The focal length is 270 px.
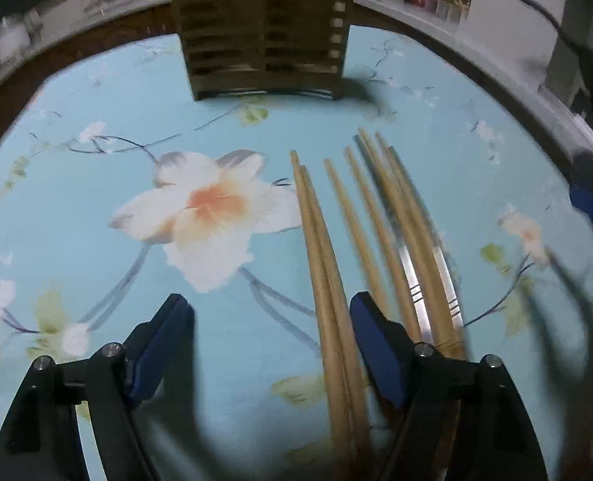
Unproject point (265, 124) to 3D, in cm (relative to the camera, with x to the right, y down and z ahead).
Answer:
(-2.3, -9.1, 19.6)

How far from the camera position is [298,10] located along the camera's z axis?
0.502ft

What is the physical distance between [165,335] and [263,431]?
5.9cm

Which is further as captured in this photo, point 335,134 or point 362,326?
point 335,134

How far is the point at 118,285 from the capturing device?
0.118 m

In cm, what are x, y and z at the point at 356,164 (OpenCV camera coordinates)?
(4.3, -5.2, 17.8)

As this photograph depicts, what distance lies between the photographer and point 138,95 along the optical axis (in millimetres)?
223

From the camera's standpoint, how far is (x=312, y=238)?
143mm

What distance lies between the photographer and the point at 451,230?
0.512 feet

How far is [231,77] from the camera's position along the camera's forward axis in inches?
7.99

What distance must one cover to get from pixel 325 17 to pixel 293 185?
0.490 feet

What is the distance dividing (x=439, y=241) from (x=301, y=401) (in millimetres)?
121

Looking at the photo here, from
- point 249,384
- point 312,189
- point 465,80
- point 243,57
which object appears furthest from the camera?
point 465,80

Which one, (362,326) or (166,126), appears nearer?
(362,326)

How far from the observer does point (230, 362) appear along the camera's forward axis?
10.7 cm

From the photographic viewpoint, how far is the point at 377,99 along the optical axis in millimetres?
236

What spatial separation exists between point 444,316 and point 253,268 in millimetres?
107
